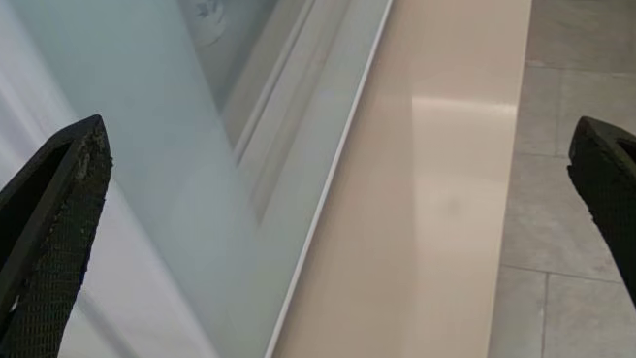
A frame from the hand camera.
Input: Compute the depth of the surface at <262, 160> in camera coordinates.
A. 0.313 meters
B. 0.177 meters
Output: A. 0.313 meters
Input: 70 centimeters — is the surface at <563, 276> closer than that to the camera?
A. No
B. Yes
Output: A. No
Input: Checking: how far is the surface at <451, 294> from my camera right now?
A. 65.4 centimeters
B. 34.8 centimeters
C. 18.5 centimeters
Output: B. 34.8 centimeters
